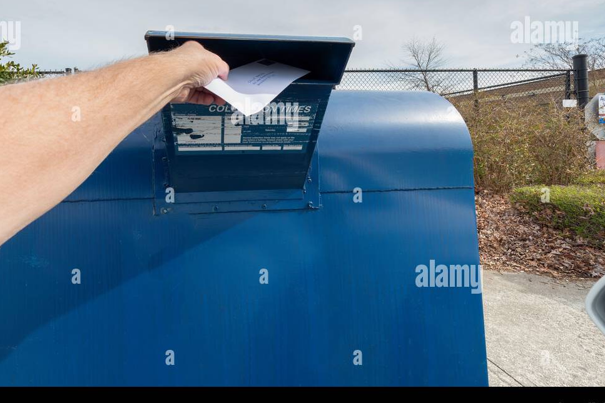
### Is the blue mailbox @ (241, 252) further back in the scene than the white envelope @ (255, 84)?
Yep

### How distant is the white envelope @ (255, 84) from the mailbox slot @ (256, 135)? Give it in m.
0.143

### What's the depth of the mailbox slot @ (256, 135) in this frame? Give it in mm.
797

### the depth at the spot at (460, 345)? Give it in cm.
89.4

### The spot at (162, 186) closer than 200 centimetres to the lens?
Yep

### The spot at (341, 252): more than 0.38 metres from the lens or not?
Yep

